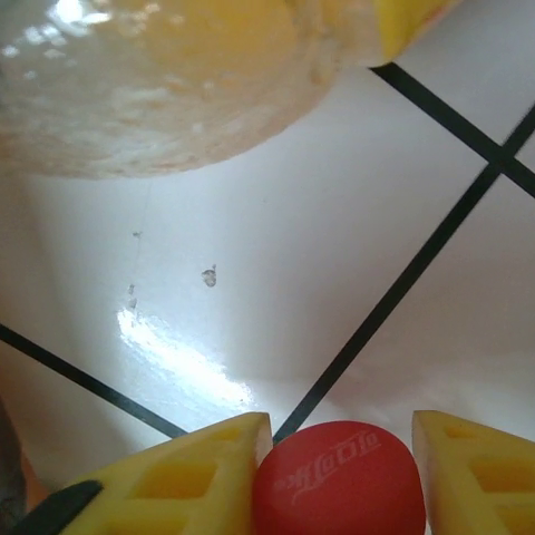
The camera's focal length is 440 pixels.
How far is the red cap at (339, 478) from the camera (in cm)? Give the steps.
Physical span ≈ 2.9 cm
Endpoints: (256, 478), (418, 478)
Apparent span = 418 - 256 = 162 px
Distance from the camera = focal length × physical span / apparent span = 440 × 2.9 / 162 = 7.9 cm
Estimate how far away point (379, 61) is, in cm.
5.8
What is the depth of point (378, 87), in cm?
8.9
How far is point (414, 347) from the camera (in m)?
0.11
